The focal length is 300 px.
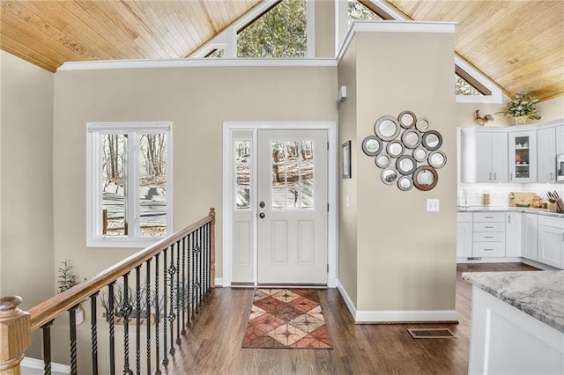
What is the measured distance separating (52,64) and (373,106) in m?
3.93

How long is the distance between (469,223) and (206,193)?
401 cm

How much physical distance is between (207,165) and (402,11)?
3.79 metres

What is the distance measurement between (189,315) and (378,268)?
1.89m

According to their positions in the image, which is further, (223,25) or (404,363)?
(223,25)

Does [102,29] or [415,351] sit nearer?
[415,351]

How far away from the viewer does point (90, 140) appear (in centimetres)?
394

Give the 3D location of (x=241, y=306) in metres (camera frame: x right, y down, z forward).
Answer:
(-0.43, 1.28, 3.23)

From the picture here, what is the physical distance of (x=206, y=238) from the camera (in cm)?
361

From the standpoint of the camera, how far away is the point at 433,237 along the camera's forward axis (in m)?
2.84

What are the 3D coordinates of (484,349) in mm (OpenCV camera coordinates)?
(862, 689, 1286)

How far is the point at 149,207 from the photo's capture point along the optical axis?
157 inches

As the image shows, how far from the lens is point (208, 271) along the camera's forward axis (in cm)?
368

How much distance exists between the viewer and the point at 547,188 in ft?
15.8

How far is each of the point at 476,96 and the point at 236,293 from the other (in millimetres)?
4933

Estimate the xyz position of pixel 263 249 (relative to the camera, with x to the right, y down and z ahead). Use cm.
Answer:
(-24, 79, 386)

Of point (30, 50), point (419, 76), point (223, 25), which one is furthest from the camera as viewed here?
point (223, 25)

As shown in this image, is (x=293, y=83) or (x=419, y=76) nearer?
(x=419, y=76)

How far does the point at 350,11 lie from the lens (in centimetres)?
437

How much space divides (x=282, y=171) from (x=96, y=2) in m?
2.65

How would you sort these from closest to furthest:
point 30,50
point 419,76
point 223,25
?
1. point 419,76
2. point 30,50
3. point 223,25

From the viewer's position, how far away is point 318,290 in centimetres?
370

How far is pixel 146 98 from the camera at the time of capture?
3.89 metres
